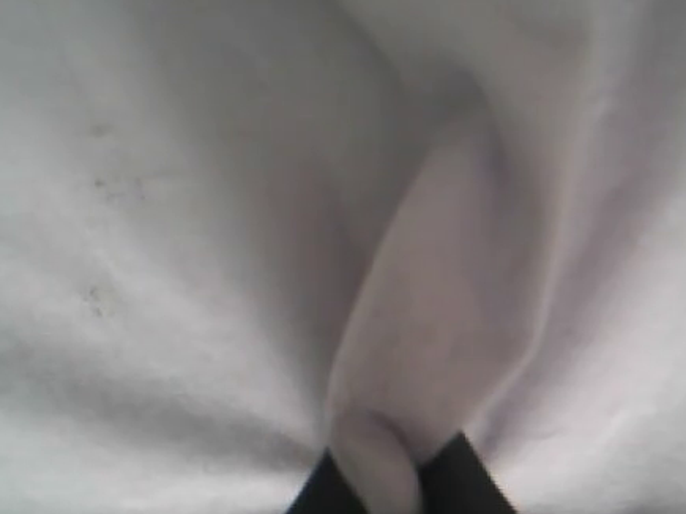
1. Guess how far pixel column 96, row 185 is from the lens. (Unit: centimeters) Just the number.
11.8
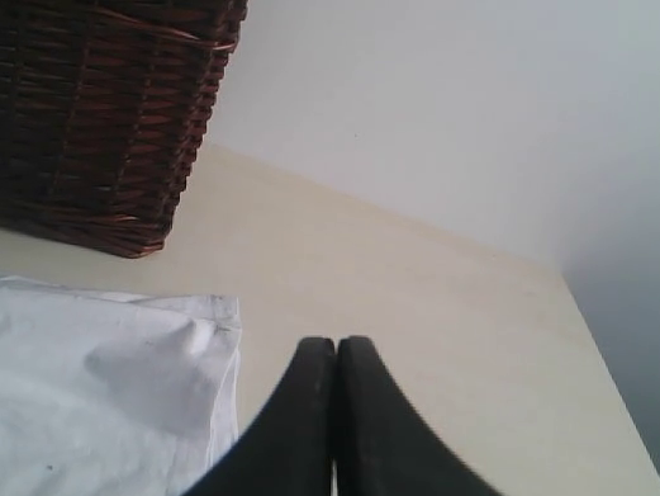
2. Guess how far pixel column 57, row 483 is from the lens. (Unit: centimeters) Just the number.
37.6
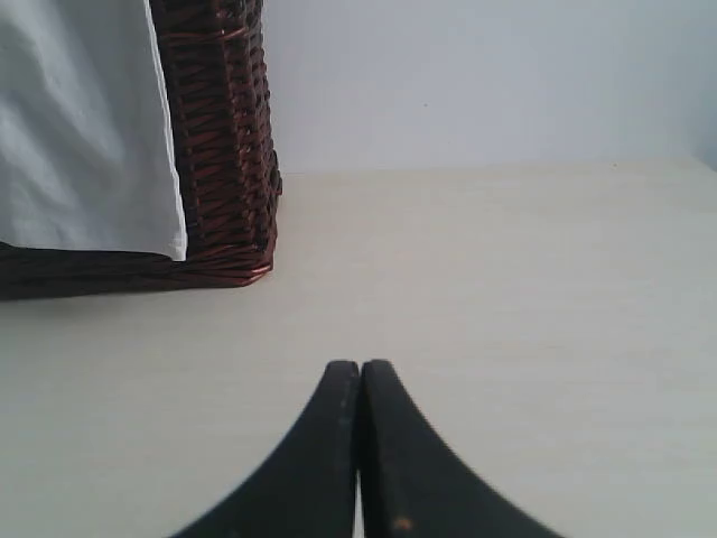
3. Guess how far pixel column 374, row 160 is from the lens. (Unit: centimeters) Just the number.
67.9
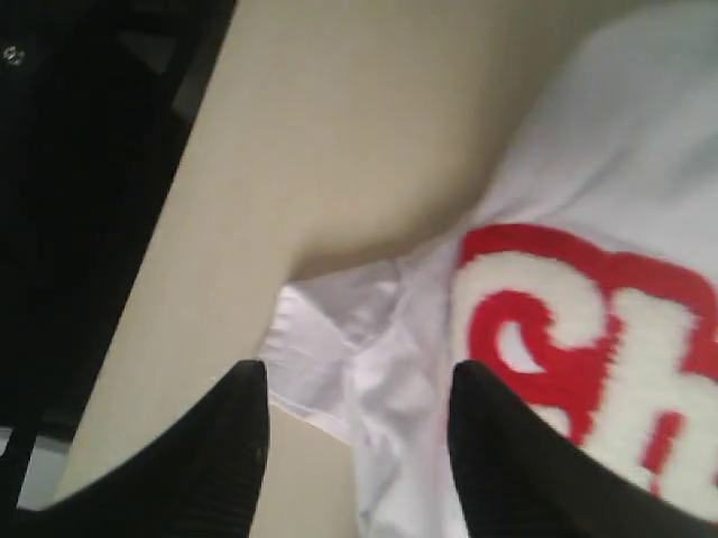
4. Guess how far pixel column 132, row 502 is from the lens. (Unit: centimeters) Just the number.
6.7
